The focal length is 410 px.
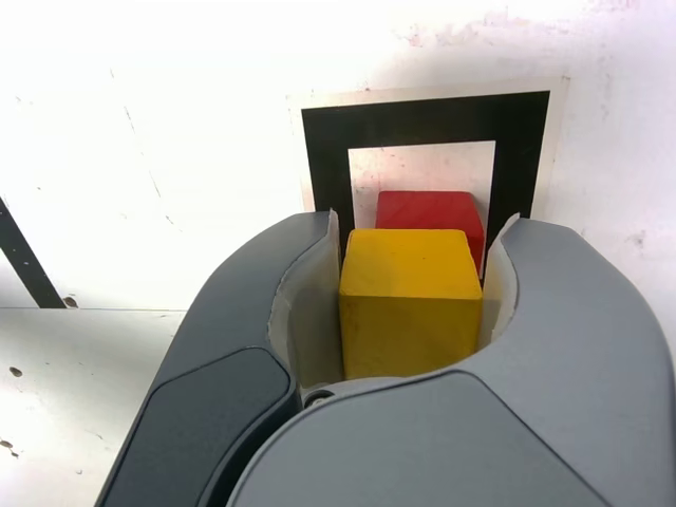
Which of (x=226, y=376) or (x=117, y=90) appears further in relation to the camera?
(x=117, y=90)

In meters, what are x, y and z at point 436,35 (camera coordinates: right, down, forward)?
(0.038, -0.081, 0.151)

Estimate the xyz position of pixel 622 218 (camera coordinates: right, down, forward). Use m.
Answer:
(0.127, -0.016, 0.179)

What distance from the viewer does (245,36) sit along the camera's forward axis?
0.525ft

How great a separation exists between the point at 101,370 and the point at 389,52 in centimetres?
27.7

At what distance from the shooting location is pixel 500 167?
17.5 cm

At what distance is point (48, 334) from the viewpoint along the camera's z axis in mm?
274

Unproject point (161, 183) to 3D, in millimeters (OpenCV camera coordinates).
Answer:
(-85, -35, 200)

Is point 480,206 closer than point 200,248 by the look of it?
Yes

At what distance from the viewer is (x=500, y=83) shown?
6.19 inches

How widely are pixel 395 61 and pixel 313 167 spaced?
5.6cm

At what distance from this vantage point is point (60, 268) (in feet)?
0.789

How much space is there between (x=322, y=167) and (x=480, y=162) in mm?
68

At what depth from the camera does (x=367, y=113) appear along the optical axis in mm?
170

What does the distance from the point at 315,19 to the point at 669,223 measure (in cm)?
17.2

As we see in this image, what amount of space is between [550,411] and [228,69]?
16.5 cm

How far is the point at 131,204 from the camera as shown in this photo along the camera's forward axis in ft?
0.687

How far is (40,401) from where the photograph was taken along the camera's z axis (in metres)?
0.321

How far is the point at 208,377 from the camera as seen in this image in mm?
71

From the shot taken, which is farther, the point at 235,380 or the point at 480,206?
the point at 480,206

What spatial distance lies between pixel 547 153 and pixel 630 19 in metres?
0.050

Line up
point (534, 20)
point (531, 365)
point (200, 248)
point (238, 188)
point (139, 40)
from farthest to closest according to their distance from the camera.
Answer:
1. point (200, 248)
2. point (238, 188)
3. point (139, 40)
4. point (534, 20)
5. point (531, 365)

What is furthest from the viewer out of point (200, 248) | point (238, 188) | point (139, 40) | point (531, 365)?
point (200, 248)
